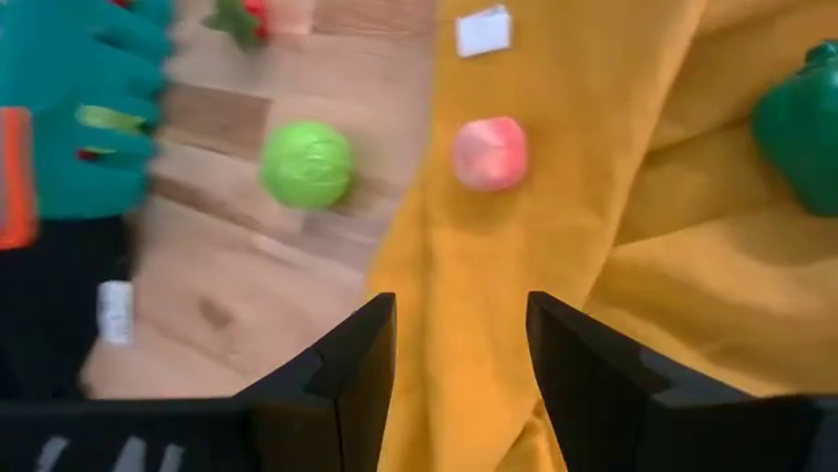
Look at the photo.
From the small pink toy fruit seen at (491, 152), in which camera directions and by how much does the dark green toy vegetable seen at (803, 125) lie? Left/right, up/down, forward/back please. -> 9.5 centimeters right, then 0.2 centimeters up, then 3.7 centimeters back.
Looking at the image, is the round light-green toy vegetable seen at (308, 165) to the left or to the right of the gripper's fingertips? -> Left.
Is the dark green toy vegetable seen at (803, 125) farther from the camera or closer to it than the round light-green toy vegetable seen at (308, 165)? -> Closer.
